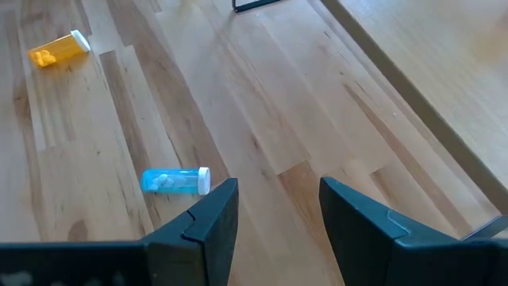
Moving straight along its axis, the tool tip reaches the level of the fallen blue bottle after 125 mm.
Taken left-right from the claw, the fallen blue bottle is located 91 mm left.
